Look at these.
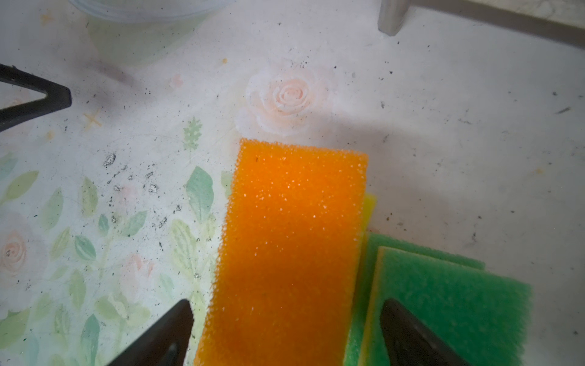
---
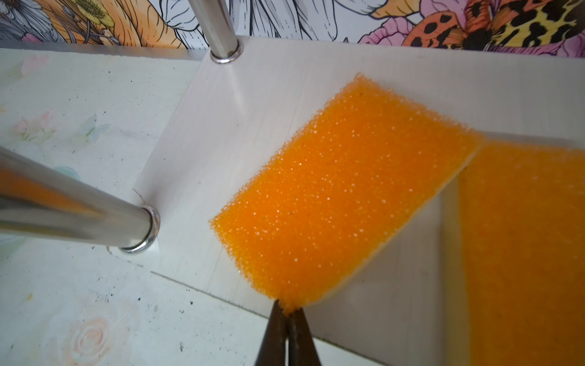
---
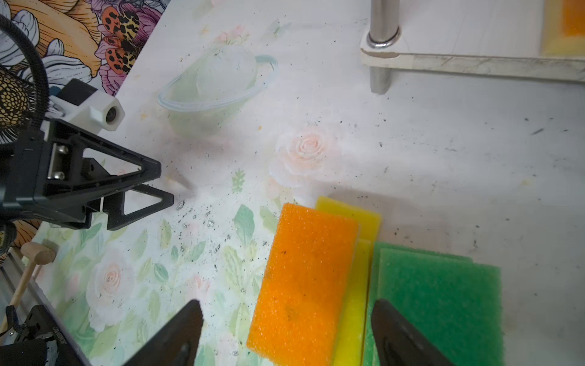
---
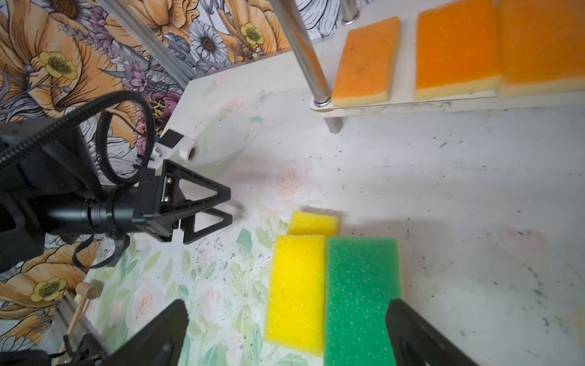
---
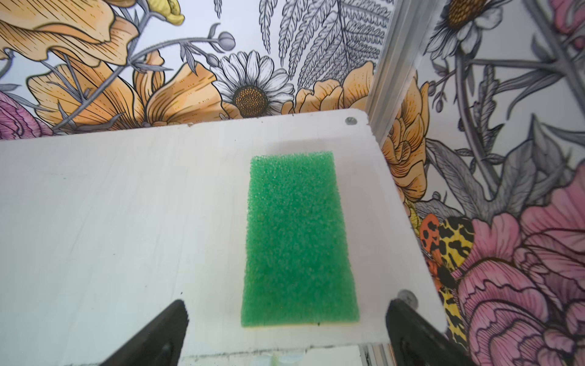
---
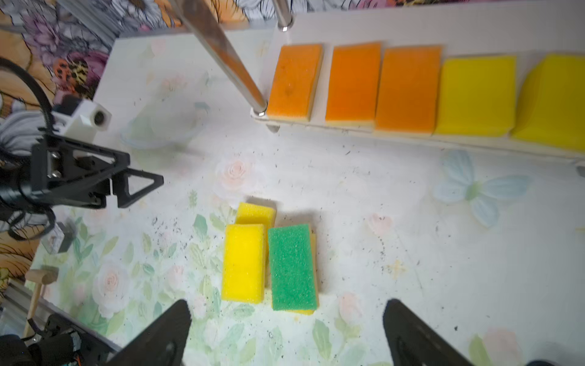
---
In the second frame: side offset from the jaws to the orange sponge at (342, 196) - Right 3 centimetres.
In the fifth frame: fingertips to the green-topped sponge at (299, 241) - Right 1 centimetre; up 0 centimetres; forward 4 centimetres.
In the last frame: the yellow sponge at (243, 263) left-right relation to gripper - Left.
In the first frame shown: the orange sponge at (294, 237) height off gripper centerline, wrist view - Up 2 centimetres.
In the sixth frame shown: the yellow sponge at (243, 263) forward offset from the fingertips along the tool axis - 19 centimetres.
